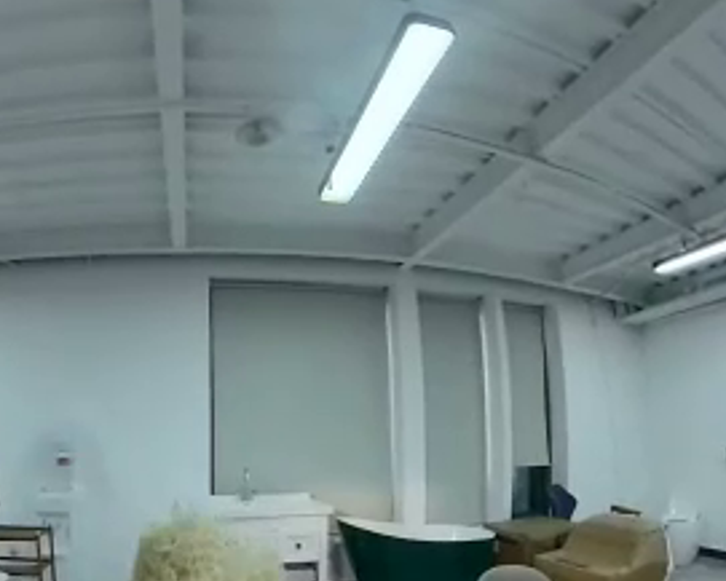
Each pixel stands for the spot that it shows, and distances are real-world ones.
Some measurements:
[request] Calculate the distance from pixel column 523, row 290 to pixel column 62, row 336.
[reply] 13.8 feet
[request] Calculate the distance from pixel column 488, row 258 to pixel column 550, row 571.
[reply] 8.4 feet
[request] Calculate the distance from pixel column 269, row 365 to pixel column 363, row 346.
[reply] 2.8 feet
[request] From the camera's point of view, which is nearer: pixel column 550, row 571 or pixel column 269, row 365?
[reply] pixel column 550, row 571
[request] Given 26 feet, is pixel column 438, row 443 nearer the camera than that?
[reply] yes
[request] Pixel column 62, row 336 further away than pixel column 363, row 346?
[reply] no
